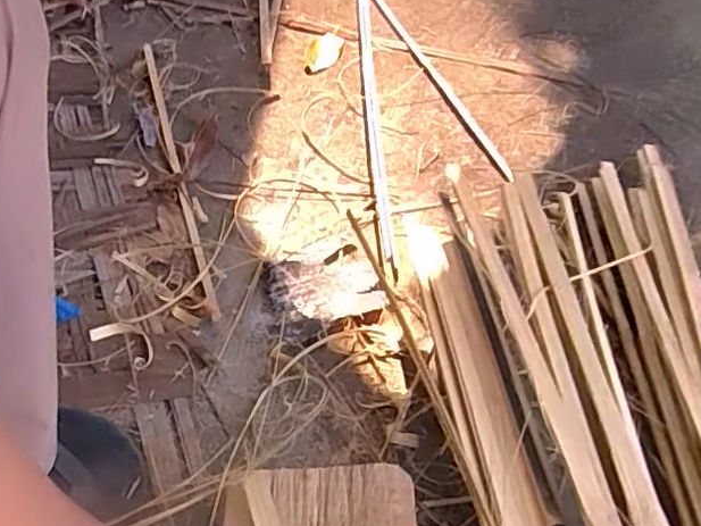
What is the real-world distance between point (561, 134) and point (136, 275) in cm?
53.3

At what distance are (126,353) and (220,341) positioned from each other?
89mm

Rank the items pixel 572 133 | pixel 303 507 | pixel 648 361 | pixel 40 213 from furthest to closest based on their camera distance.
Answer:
1. pixel 572 133
2. pixel 648 361
3. pixel 303 507
4. pixel 40 213

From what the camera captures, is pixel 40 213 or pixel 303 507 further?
pixel 303 507

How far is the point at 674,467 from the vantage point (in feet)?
1.786

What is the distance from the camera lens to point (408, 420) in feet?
1.888

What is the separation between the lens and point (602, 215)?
0.712m

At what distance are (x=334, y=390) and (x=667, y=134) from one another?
537 millimetres

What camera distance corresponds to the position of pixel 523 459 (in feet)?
1.595

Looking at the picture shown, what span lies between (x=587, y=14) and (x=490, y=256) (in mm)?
585

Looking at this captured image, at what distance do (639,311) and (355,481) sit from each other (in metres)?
0.340

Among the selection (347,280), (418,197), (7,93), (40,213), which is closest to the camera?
(7,93)

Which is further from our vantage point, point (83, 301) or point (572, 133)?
point (572, 133)

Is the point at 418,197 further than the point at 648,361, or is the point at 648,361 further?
the point at 418,197

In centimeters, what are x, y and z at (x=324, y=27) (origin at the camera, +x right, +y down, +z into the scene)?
(-4.1, -33.0, 92.8)

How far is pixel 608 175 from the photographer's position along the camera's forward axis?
2.387ft

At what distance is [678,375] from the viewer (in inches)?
22.97

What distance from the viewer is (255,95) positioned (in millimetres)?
834

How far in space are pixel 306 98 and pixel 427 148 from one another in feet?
0.575

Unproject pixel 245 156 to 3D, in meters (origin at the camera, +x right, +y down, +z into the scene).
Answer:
(-0.128, -0.127, 0.774)

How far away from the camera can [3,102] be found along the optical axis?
22.4cm

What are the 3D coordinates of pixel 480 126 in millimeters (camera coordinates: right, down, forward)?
(156, -167, 827)

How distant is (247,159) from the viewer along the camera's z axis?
771 mm
